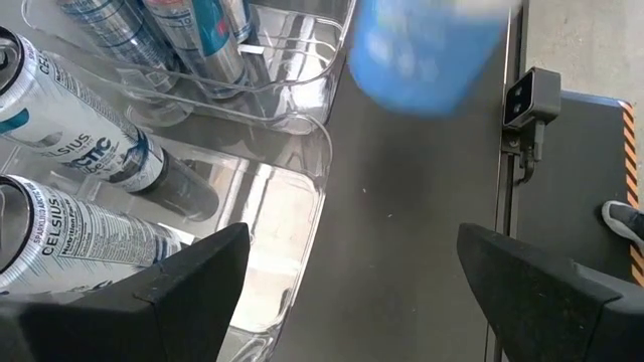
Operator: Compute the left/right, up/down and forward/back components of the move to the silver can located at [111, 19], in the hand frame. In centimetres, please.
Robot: left: 17.9, up: 9.1, forward: 18.7
